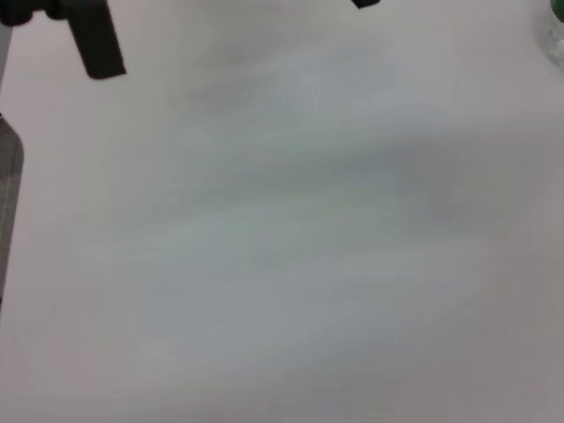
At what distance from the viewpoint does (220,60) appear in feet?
1.081

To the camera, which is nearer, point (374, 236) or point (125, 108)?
point (374, 236)

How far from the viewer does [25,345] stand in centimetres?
24.3

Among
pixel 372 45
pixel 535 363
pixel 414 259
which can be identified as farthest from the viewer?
pixel 372 45

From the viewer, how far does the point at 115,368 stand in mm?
230

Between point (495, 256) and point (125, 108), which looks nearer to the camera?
point (495, 256)

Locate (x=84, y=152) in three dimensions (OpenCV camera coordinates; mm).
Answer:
(-115, -34, 305)

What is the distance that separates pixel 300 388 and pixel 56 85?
250 millimetres

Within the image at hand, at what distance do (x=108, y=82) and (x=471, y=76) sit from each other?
214mm

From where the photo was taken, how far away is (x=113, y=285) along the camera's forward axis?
253mm

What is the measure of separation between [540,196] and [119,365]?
0.199 metres

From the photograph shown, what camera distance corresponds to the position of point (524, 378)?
201mm

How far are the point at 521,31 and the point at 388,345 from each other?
19.8 centimetres

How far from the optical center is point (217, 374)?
8.69 inches

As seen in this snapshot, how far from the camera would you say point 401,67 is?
30.1cm

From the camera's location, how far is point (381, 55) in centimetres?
30.9

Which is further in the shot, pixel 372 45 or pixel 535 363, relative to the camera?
pixel 372 45

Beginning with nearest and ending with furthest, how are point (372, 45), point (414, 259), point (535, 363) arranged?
point (535, 363) < point (414, 259) < point (372, 45)

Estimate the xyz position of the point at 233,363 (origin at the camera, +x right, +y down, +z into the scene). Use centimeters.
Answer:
(-2.2, 6.3, 22.2)

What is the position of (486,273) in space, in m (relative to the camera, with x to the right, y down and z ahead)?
(0.084, 0.026, 0.226)

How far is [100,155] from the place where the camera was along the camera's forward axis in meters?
0.301

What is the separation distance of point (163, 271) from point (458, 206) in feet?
0.461

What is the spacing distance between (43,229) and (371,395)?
18.5 cm
